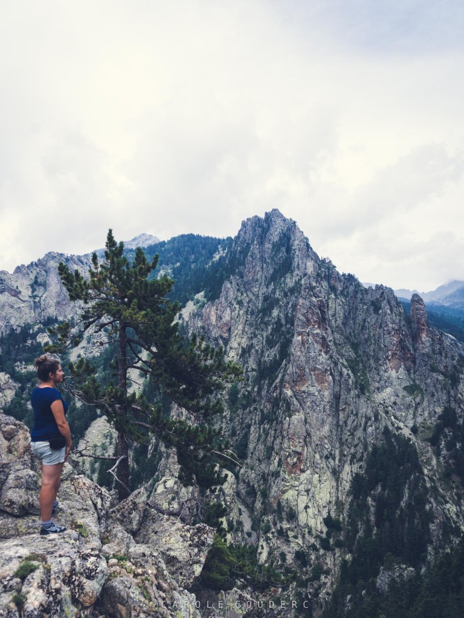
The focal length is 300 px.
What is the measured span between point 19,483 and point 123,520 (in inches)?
232

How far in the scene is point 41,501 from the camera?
9.20 metres

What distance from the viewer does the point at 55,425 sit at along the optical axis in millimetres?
9297

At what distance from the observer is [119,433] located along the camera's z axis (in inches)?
707

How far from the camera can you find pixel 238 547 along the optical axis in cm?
2191

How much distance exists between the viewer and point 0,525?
9.44 m

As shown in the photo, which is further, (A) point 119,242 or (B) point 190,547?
(A) point 119,242

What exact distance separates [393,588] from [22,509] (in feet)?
348

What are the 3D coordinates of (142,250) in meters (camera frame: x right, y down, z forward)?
(-6.42, -4.17, 21.52)

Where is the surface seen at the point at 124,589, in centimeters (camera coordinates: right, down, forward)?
(-314, 823, 882)

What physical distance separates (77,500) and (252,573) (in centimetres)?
1377

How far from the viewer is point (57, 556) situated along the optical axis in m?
8.09

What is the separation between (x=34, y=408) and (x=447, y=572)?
330ft

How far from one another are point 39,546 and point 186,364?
11722 millimetres

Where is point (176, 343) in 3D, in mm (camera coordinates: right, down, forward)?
(-3648, 2253, 19859)

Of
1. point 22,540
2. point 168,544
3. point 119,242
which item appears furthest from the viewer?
point 119,242

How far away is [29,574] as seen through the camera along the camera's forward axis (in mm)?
7117

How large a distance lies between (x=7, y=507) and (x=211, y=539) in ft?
31.0

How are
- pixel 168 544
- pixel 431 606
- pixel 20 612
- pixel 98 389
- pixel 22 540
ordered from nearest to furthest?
pixel 20 612
pixel 22 540
pixel 168 544
pixel 98 389
pixel 431 606

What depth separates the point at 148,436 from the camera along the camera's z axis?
18.3 m

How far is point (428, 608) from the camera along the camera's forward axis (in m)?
61.9

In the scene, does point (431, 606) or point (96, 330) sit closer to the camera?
point (96, 330)

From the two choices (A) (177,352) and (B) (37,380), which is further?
(A) (177,352)
